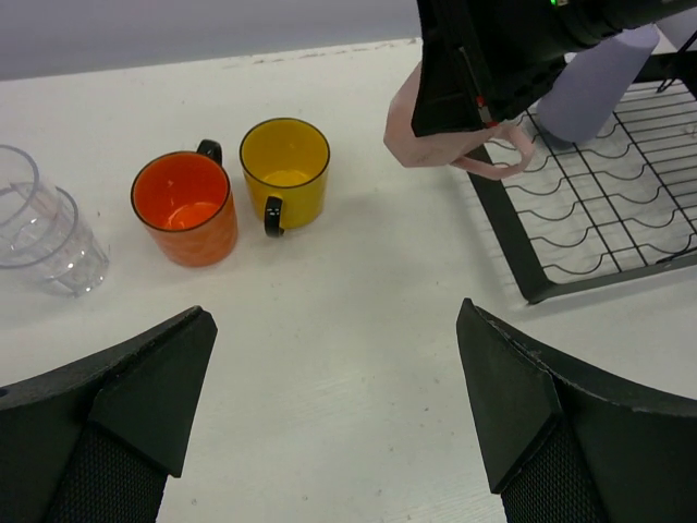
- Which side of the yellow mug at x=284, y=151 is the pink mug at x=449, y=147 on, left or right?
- Right
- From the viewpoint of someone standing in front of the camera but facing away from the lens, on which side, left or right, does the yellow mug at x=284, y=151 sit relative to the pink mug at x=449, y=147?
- Left
